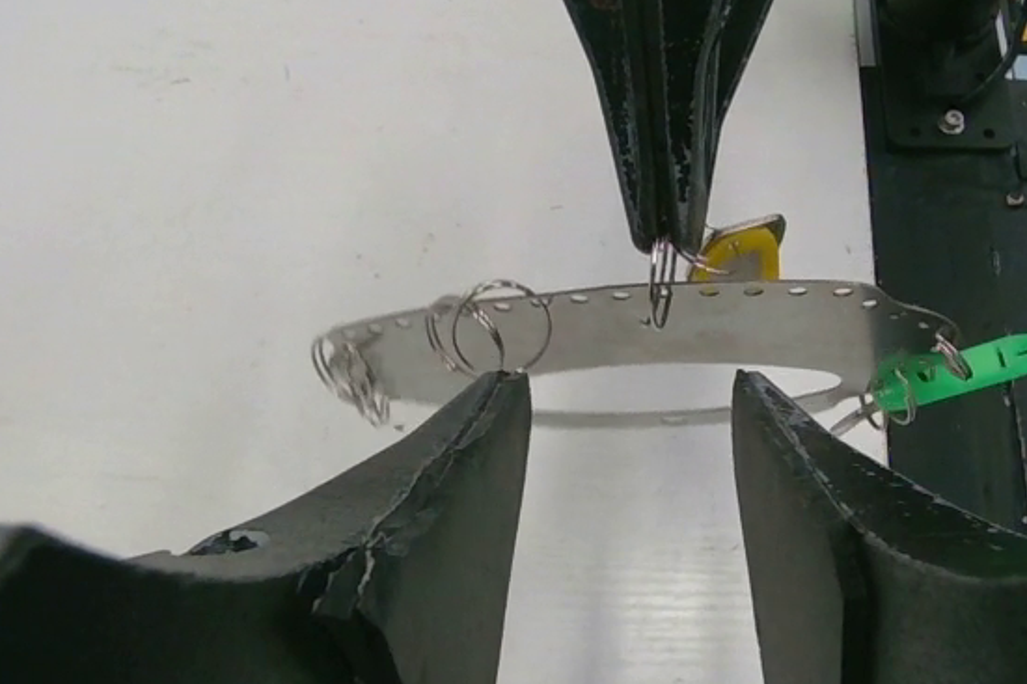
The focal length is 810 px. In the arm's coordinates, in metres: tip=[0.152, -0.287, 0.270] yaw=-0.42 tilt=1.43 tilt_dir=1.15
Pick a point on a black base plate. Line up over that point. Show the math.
Black base plate: pixel (990, 265)
Going straight down, the gripper lands at: (663, 617)
Gap right in the picture ≈ 0.172 m
Gap up in the picture ≈ 0.166 m
Picture right, in the arm's axes = (cos(yaw), sin(yaw)) = (cos(-0.42), sin(-0.42)) = (0.913, -0.408)
Picture up, in the arm's axes = (-sin(yaw), cos(yaw)) = (0.408, 0.913)
Move = gap right · picture right + gap up · picture up = 0.172 · (0.913, -0.408) + 0.166 · (0.408, 0.913) = (0.225, 0.081) m
Target = tip + move = (0.152, -0.287) + (0.225, 0.081) = (0.377, -0.206) m
Distance to move = √(0.225² + 0.081²) = 0.239 m
Already lined up (within 0.02 m)? 0.239 ≥ 0.02, so no
